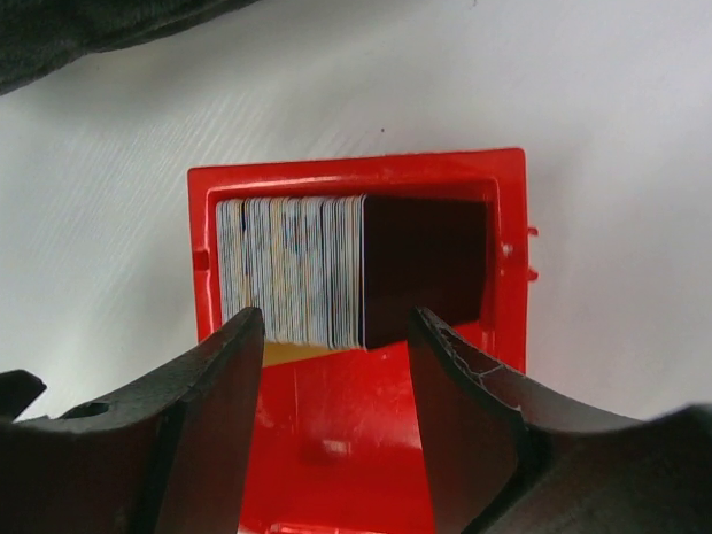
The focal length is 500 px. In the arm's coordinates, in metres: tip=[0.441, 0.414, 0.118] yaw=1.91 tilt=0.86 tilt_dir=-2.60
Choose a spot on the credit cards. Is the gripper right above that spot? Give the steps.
Credit cards: at (295, 270)
Where the gripper would land: (348, 306)
Offset right in the image: about -0.019 m
Offset up in the image: about 0.012 m
Image right, in the arm's axes = (cos(yaw), sin(yaw)) = (cos(1.91), sin(1.91)) = (-0.333, 0.943)
Image up, in the arm's axes = (-sin(yaw), cos(yaw)) = (-0.943, -0.333)
Move = offset right * image right + offset up * image up = -0.019 * (-0.333, 0.943) + 0.012 * (-0.943, -0.333) = (-0.005, -0.022) m
New position = tip + move = (0.441, 0.414) + (-0.005, -0.022) = (0.436, 0.392) m
Distance to move = sqrt((-0.005)^2 + (-0.022)^2) = 0.023 m
Lined up (within 0.02 m)? 0.023 >= 0.02, so no
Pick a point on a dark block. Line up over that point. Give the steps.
Dark block: at (424, 270)
Where the gripper would land: (348, 306)
Offset right in the image: about 0.026 m
Offset up in the image: about 0.012 m
Image right, in the arm's axes = (cos(yaw), sin(yaw)) = (cos(1.91), sin(1.91)) = (-0.333, 0.943)
Image up, in the arm's axes = (-sin(yaw), cos(yaw)) = (-0.943, -0.333)
Move = offset right * image right + offset up * image up = 0.026 * (-0.333, 0.943) + 0.012 * (-0.943, -0.333) = (-0.020, 0.021) m
New position = tip + move = (0.441, 0.414) + (-0.020, 0.021) = (0.421, 0.435) m
Distance to move = sqrt((-0.020)^2 + 0.021^2) = 0.029 m
Lined up before moving (within 0.02 m)? 0.029 >= 0.02, so no
